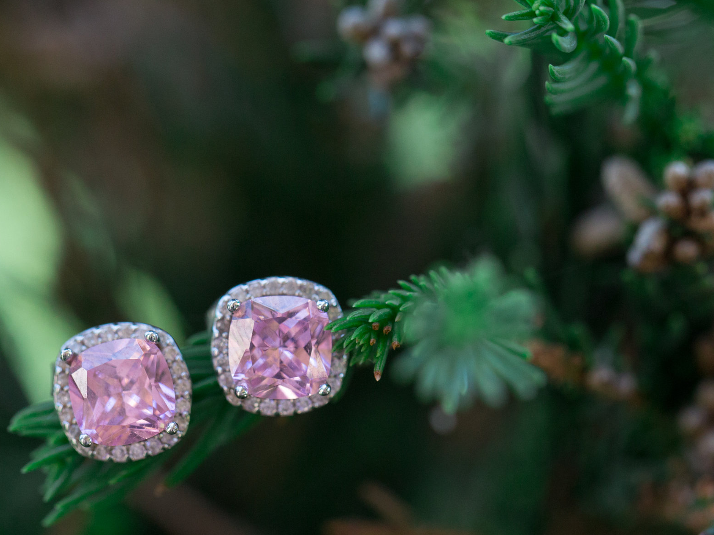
How far from the camera would you say the silver setting seen at <176, 380> is?

7.5 centimetres

distance from camera to the cushion-cut pink stone seen at <121, 391>?

7.5 centimetres

camera to the stud earring seen at <122, 392> distance pls

7.5 centimetres

Straight-line distance, the cushion-cut pink stone seen at <121, 391> to the silver setting seen at <176, 380>?

0.4 centimetres

the spot at <646, 94> further than 13 centimetres from cam
Answer yes or no.

No

the depth at the spot at <635, 184>?

8.1 centimetres

